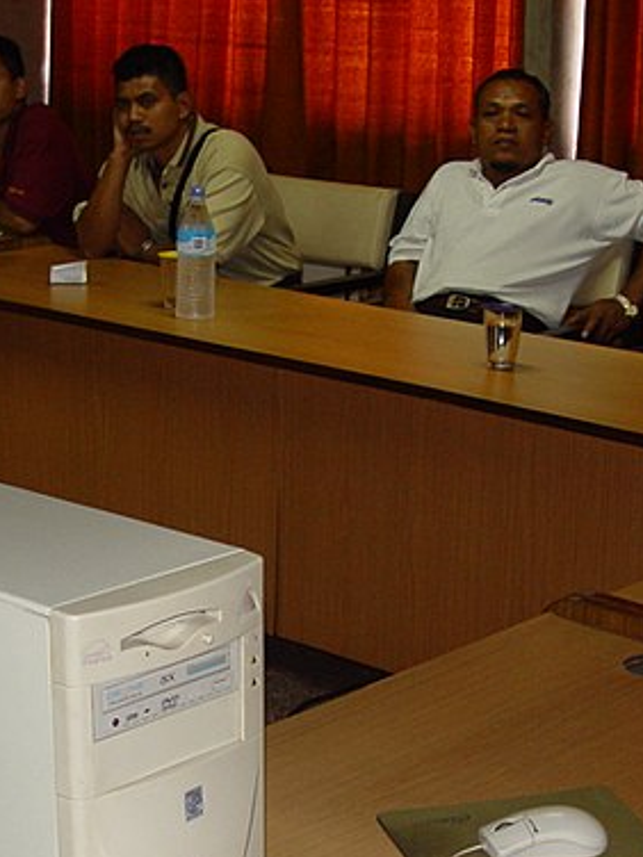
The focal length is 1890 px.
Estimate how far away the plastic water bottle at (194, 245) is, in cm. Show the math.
Endpoints: (198, 185), (194, 320)
Actual size ~ 29.2 cm
Apparent size = sqrt((198 - 194)**2 + (320 - 185)**2) = 135 px
Distance from the camera = focal length * actual size / apparent size = 1890 * 29.2 / 135 = 408.8 cm
